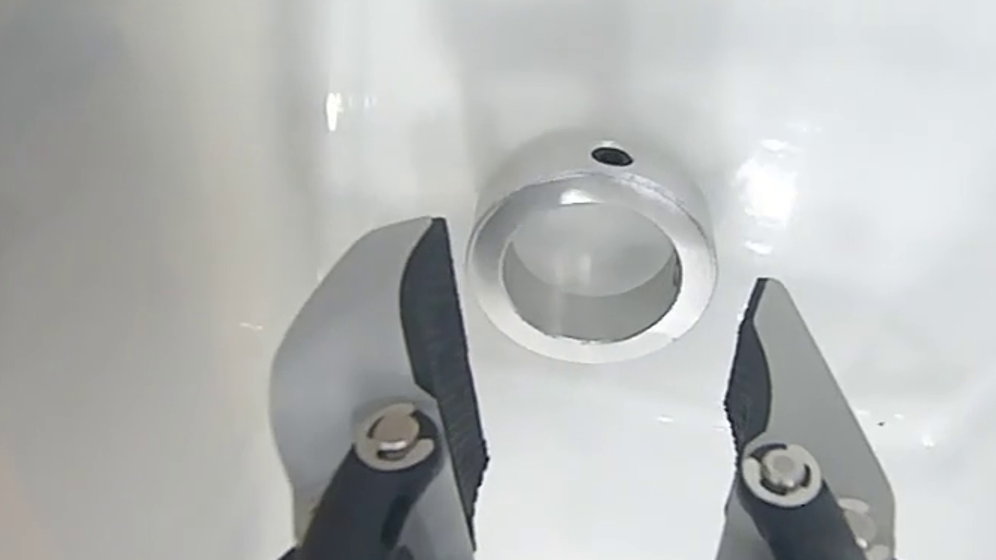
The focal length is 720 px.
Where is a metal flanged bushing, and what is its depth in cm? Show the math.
Position in the image: (592, 252)
Endpoints: (469, 248), (714, 248)
Apparent size = 714 - 469 = 245 px
Real size: about 5.0 cm
Depth = focal length * real size / apparent size = 720 * 5.0 / 245 = 14.7 cm
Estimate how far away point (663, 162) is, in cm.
14.3
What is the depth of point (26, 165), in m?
0.106
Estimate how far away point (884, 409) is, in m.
0.193
